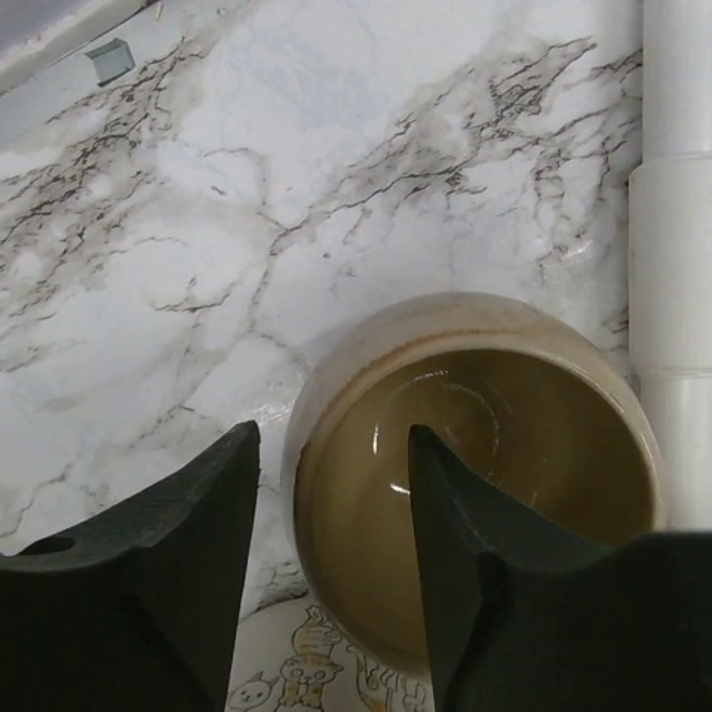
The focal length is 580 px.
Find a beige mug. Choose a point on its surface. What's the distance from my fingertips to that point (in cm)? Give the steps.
Where the fingertips would meet: at (333, 437), depth ≈ 14.9 cm
Beige mug: at (527, 401), depth ≈ 18.8 cm
Ahead = object depth - fingertip depth = 18.8 - 14.9 = 3.9 cm
Right of the fingertips ≈ 6.1 cm
Down from the fingertips ≈ -0.7 cm
Straight-line distance = √(ahead² + right² + down²) = √(3.9² + 6.1² + (-0.7)²) = 7.3 cm
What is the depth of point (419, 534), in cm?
12.0
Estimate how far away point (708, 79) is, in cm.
17.7
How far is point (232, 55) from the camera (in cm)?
21.0
